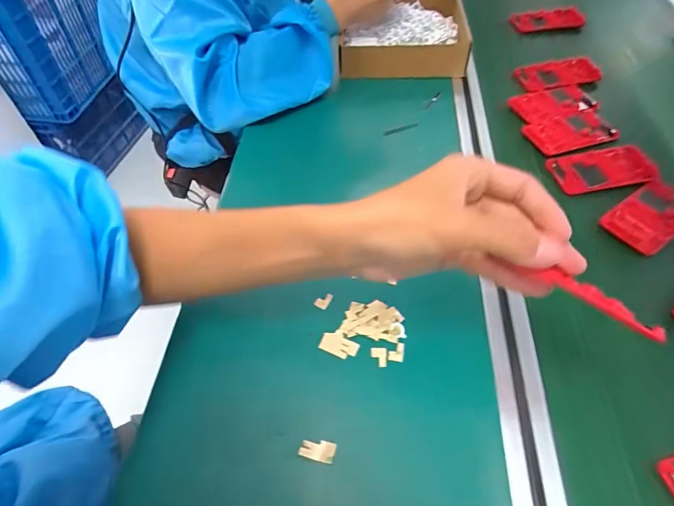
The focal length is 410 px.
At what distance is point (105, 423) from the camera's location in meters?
0.421

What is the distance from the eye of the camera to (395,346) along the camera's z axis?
0.382 m

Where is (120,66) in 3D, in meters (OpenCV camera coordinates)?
(-0.378, -0.324, 0.715)

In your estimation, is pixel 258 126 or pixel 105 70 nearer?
pixel 258 126

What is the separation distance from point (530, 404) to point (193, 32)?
1.947 feet

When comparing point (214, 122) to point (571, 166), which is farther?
point (214, 122)

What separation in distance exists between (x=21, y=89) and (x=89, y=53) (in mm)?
222

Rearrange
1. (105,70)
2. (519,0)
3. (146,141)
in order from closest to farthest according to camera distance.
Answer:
(519,0), (105,70), (146,141)

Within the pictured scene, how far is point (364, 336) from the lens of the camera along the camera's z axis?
0.388 meters

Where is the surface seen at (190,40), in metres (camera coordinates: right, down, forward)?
(-0.192, -0.279, 0.539)

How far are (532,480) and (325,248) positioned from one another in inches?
9.56

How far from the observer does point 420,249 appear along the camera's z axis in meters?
0.252

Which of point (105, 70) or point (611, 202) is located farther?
point (105, 70)

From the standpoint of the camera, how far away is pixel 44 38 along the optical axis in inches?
47.82

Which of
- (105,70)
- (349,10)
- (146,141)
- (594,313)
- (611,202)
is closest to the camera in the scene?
(594,313)

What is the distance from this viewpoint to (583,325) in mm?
352

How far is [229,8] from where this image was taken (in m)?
0.568

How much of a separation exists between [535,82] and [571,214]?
28.6 cm

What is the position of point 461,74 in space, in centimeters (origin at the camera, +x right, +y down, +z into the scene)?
(19.6, -28.0, 64.4)

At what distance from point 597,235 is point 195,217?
1.390ft

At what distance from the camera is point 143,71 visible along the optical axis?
704 mm

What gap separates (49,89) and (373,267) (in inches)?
53.50

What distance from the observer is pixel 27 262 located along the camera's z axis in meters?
0.224
